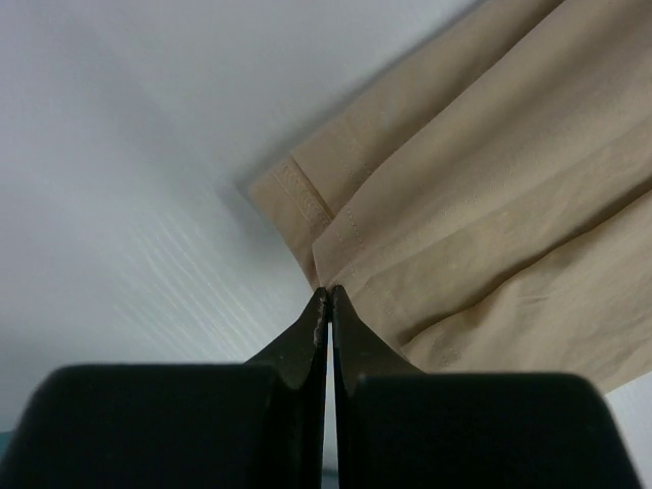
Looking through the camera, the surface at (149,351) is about 20.9cm away.
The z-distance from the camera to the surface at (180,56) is 15.8cm.
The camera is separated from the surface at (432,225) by 18.0cm.
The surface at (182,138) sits 17.0cm from the camera.
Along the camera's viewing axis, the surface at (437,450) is 3.0cm out.
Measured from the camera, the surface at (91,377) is 3.4cm away.
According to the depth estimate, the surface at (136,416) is 3.2cm from the camera.
